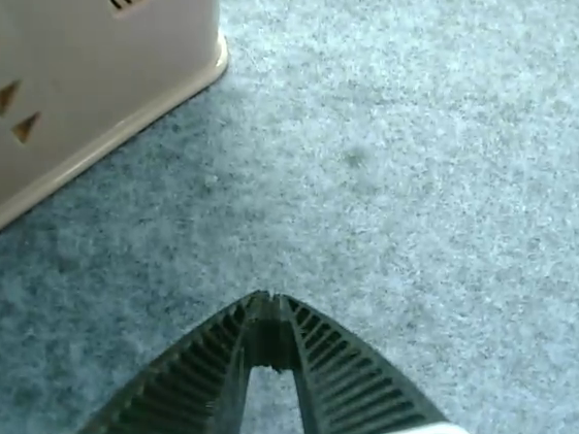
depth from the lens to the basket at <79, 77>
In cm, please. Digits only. 13.8
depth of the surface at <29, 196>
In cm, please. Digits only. 15.6
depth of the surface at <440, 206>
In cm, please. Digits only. 18.0
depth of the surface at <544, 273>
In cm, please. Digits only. 17.9
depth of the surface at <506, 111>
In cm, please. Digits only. 20.0
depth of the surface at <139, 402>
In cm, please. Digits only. 8.6
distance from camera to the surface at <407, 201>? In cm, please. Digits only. 17.9
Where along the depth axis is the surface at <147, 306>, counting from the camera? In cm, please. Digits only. 15.3
